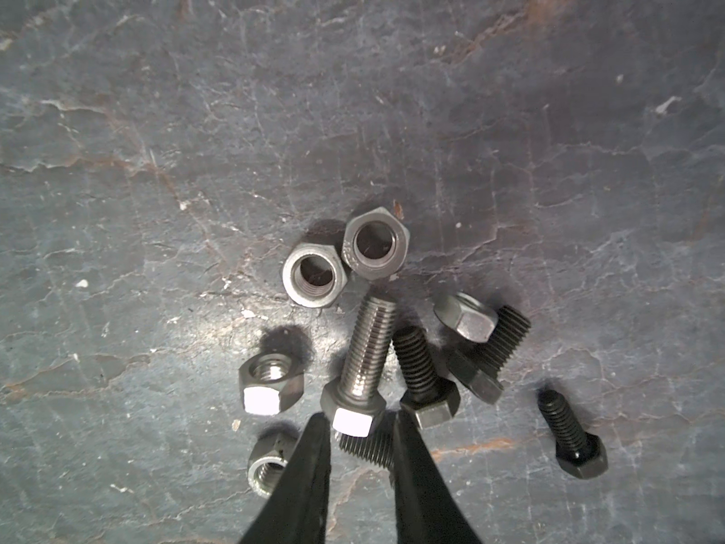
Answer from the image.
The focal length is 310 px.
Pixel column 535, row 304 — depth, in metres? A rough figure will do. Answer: 0.13 m.
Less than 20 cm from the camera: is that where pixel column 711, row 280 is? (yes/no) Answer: Yes.
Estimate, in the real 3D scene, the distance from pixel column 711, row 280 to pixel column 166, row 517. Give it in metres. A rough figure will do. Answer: 0.28 m.
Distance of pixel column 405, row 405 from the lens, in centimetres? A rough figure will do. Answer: 13 cm.
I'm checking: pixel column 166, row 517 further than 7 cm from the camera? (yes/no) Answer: Yes.
